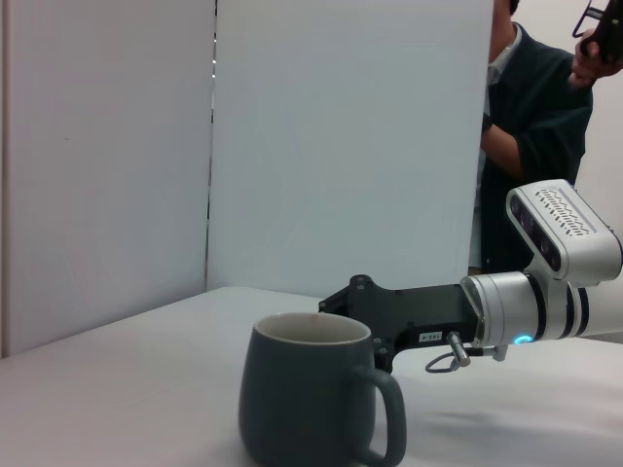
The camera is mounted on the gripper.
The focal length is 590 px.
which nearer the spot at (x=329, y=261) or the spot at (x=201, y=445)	The spot at (x=201, y=445).
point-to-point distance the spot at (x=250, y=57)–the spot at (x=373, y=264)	363 millimetres.
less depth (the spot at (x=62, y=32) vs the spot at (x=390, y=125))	The spot at (x=62, y=32).
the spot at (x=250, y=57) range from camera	902 millimetres.
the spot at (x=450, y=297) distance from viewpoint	443 millimetres.
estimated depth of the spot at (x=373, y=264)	872 millimetres.
